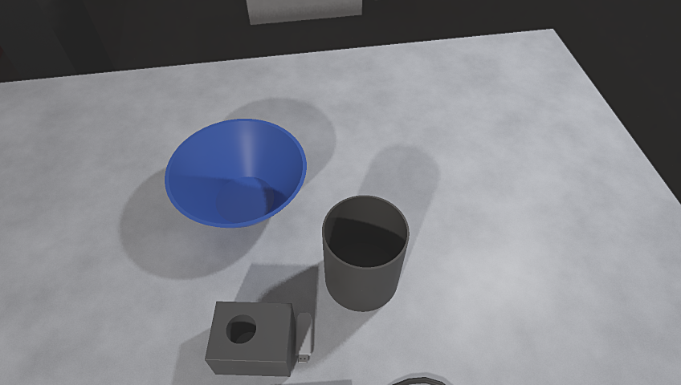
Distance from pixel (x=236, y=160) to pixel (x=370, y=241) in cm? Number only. 18
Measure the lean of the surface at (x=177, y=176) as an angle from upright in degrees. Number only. 31
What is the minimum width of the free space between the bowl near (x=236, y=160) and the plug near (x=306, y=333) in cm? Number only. 9
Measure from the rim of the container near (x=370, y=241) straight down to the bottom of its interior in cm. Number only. 8
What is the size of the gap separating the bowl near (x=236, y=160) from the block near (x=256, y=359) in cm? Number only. 7
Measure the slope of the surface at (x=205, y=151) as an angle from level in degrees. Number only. 57
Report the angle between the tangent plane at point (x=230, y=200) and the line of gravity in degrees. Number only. 90
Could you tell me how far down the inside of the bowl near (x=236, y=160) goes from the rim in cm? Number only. 5
